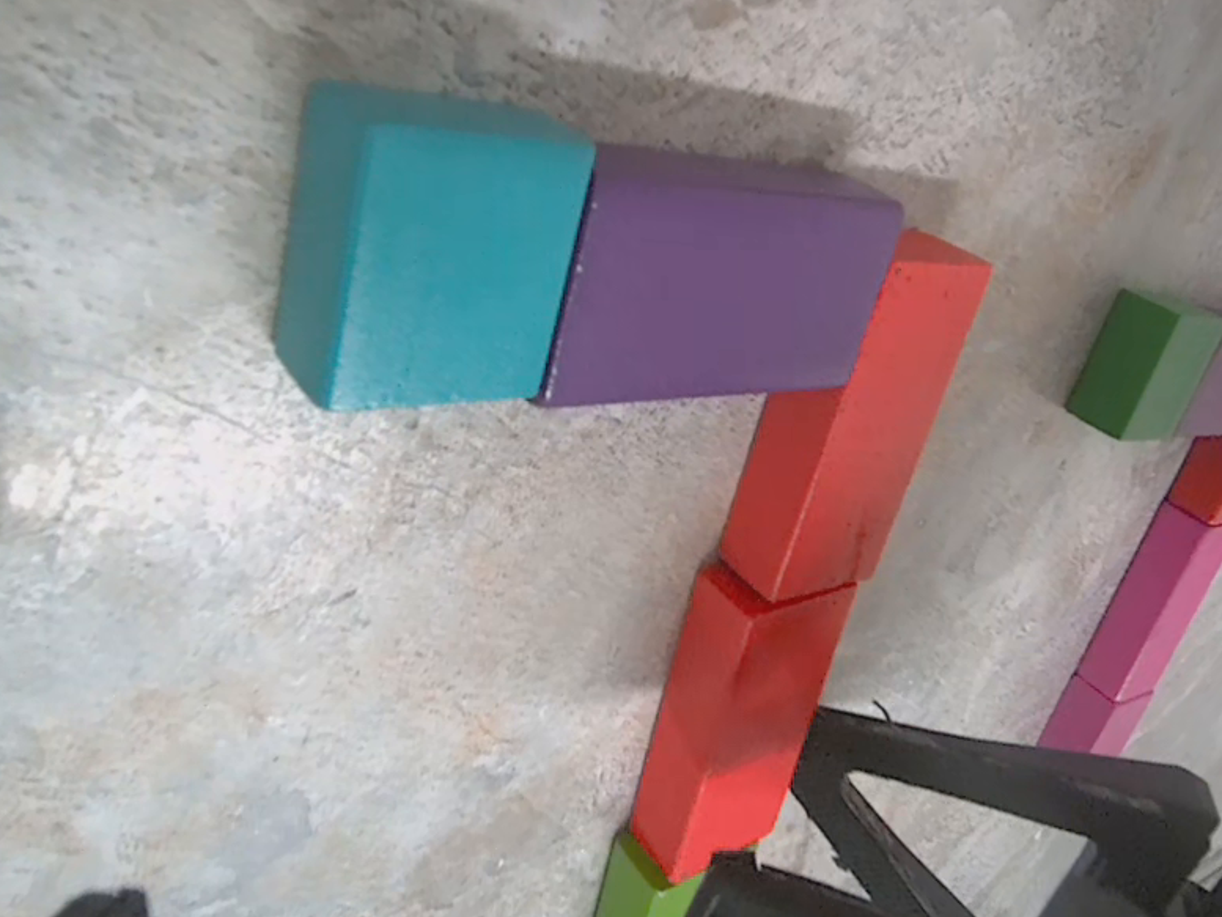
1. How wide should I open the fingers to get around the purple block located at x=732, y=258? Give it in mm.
30 mm
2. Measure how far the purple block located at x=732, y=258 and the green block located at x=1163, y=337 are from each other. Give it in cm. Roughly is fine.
14 cm
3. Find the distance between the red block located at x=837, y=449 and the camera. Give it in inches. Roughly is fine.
7 in
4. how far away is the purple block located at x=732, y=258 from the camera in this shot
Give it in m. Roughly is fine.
0.14 m
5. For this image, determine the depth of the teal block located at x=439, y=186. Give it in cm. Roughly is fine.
11 cm
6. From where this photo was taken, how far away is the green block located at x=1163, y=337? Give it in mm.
232 mm
